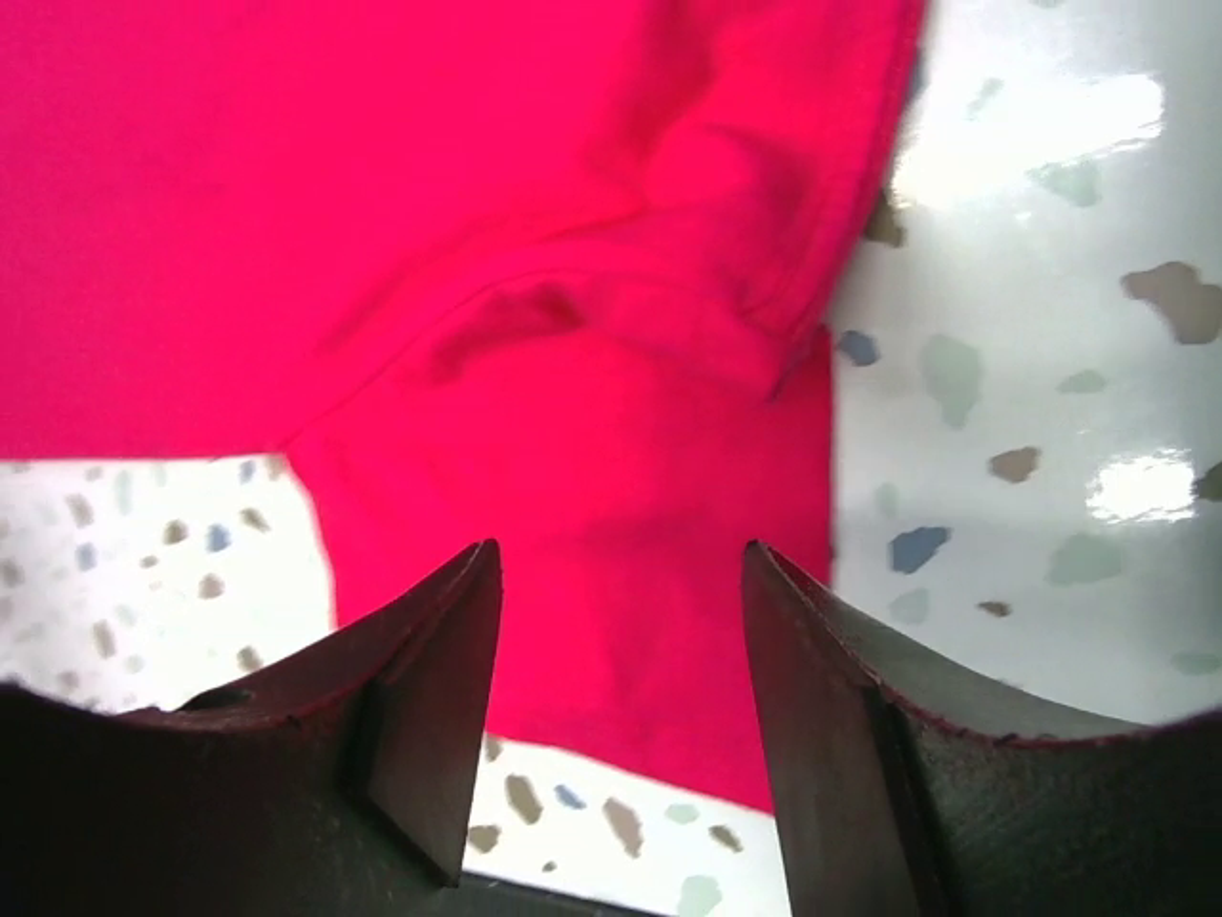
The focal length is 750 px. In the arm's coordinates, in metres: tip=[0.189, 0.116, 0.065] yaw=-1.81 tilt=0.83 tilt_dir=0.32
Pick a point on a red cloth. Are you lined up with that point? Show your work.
Red cloth: pixel (493, 258)
Going straight down, the gripper lands at: (729, 502)
Offset right in the image ~ -0.066 m
Offset up in the image ~ 0.063 m
Image right, in the arm's axes = (cos(yaw), sin(yaw)) = (cos(-1.81), sin(-1.81)) = (-0.237, -0.972)
Image up, in the arm's axes = (-sin(yaw), cos(yaw)) = (0.972, -0.237)
Move = offset right * image right + offset up * image up = -0.066 * (-0.237, -0.972) + 0.063 * (0.972, -0.237) = (0.077, 0.049) m
New position = tip + move = (0.189, 0.116) + (0.077, 0.049) = (0.266, 0.165) m
Length of the move = sqrt(0.077**2 + 0.049**2) = 0.091 m
Lined up (within 0.02 m)? 0.091 >= 0.02, so no
